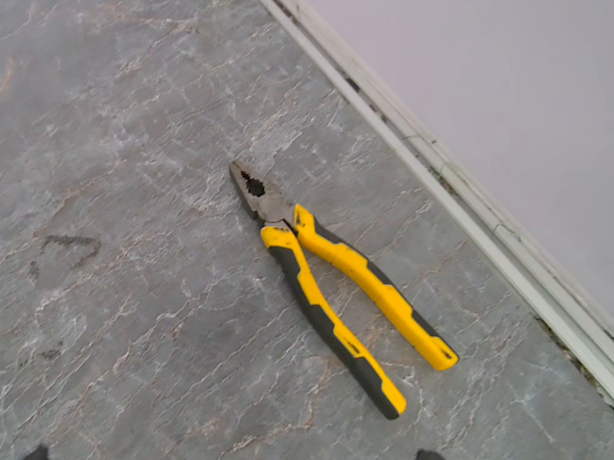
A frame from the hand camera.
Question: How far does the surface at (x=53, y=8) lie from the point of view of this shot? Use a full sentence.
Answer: The z-distance from the camera to the surface at (x=53, y=8) is 348 mm.

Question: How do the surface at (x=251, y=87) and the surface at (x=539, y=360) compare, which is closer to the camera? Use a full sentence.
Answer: In the depth comparison of the surface at (x=251, y=87) and the surface at (x=539, y=360), the closer one is the surface at (x=539, y=360).

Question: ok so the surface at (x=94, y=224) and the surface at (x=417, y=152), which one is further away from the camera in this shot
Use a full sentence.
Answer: Comparing the surface at (x=94, y=224) with the surface at (x=417, y=152), the object at greater depth is the surface at (x=417, y=152).

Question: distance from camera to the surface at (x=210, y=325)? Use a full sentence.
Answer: From the lens, the surface at (x=210, y=325) is about 237 mm away.

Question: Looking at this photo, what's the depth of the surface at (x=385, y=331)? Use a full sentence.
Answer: Looking through the camera, the surface at (x=385, y=331) is about 248 mm away.

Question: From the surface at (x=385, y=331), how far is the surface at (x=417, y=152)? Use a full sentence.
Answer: Measured point to point, the surface at (x=385, y=331) and the surface at (x=417, y=152) are 167 mm apart.

